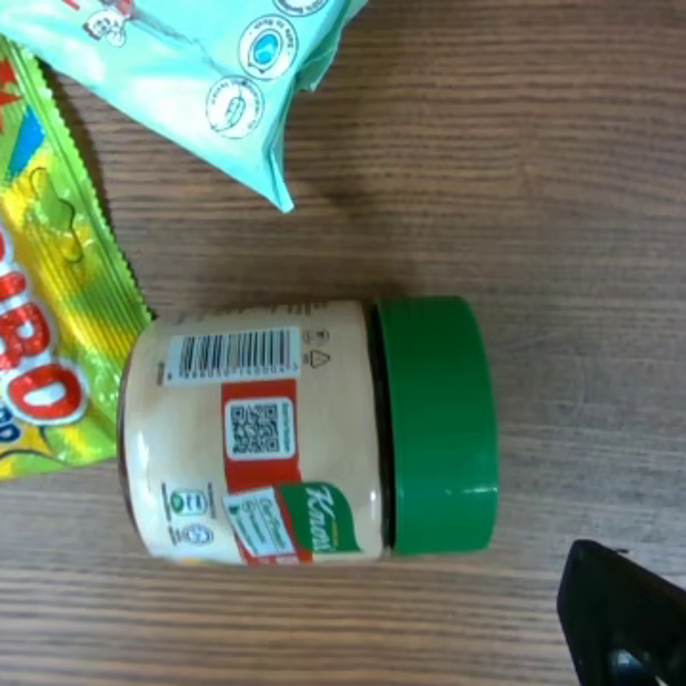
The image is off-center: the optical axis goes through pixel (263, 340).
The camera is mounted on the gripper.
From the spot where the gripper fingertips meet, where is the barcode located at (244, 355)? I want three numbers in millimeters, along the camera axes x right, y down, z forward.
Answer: (-4, -31, 49)
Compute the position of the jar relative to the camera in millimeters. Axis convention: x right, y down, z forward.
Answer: (10, 18, 134)
